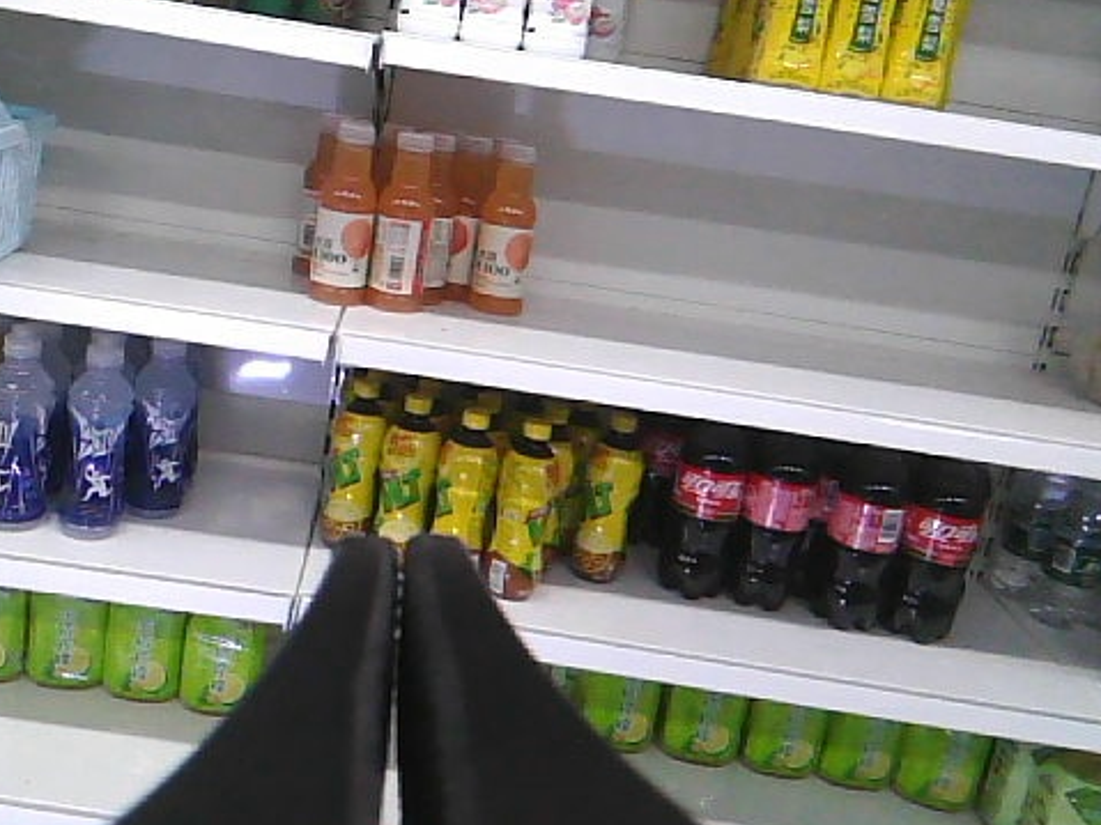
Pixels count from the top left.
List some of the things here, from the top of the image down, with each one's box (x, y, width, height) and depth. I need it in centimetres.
- orange juice bottle: [310, 119, 67, 187], 121.8 cm
- orange juice bottle: [368, 131, 66, 182], 122.3 cm
- orange juice bottle: [469, 142, 69, 173], 128.9 cm
- blue bottle: [126, 340, 72, 179], 133.1 cm
- blue bottle: [60, 345, 73, 195], 123.9 cm
- dark cola bottle: [660, 423, 89, 177], 129.7 cm
- dark cola bottle: [880, 457, 111, 186], 130.0 cm
- green can: [25, 593, 83, 96], 139.8 cm
- green can: [103, 604, 85, 99], 139.3 cm
- green can: [660, 687, 89, 78], 141.5 cm
- green can: [742, 701, 88, 78], 141.7 cm

